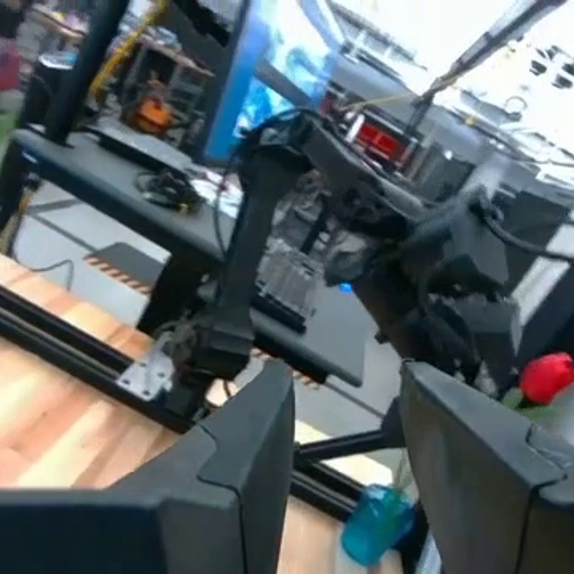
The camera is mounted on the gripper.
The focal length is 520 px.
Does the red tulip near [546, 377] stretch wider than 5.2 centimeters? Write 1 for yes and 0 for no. 0
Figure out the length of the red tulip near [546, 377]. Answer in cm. 4.9
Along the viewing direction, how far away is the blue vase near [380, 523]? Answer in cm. 64.5
